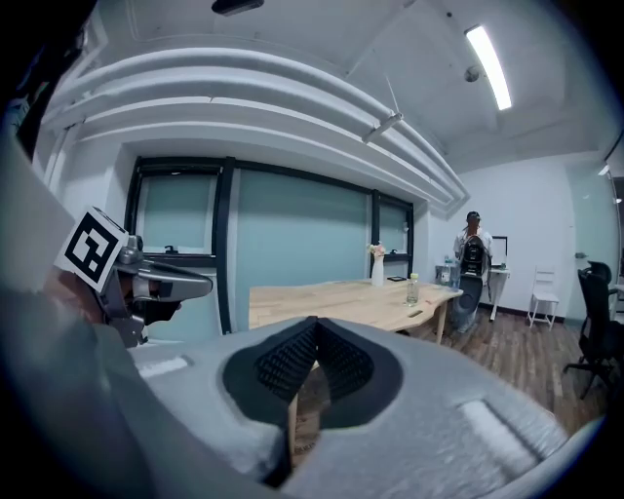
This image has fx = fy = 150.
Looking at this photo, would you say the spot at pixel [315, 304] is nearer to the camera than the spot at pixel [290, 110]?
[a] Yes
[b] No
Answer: [a]
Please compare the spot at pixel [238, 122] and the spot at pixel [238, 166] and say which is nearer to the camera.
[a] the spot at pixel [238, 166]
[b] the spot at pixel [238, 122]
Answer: [b]
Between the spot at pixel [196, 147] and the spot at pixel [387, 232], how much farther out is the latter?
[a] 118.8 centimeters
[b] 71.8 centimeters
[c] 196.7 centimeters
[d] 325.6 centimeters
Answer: [a]
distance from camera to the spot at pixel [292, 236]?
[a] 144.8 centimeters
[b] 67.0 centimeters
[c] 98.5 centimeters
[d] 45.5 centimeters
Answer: [a]
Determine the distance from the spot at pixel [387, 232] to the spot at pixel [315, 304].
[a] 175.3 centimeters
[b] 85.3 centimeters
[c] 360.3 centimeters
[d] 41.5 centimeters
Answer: [a]
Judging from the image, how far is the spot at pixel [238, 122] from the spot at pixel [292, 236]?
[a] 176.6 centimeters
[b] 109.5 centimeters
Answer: [b]
